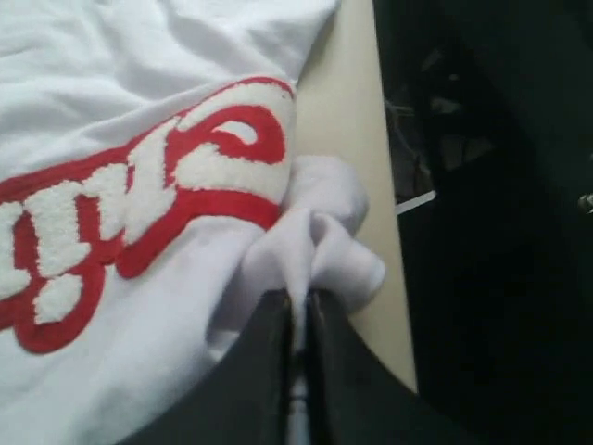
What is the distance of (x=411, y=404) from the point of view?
69mm

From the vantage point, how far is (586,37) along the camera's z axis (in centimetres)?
35.8

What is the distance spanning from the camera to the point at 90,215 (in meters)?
0.20

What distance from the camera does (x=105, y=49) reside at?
0.24 m

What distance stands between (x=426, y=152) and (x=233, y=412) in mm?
407

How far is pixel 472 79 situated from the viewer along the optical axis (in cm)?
35.6

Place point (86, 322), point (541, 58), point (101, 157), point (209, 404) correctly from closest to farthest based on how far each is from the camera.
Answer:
point (209, 404) → point (86, 322) → point (101, 157) → point (541, 58)

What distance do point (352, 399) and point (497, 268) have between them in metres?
0.29

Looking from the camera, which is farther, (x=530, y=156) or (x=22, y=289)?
(x=530, y=156)

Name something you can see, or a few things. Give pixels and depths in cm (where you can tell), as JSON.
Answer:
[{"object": "lettering", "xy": [186, 177], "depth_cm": 18.2}, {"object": "white T-shirt", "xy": [140, 316]}]

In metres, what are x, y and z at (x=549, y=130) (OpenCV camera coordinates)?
(0.201, -0.056, 0.363)

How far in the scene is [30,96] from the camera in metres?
0.22

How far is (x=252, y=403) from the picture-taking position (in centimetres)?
6.8

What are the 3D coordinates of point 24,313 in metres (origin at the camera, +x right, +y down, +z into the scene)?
(-0.105, 0.044, 0.180)

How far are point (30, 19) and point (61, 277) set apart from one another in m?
0.15

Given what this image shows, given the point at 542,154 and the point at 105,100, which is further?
the point at 542,154

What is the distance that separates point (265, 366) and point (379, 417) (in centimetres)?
2.3

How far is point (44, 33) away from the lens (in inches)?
9.52
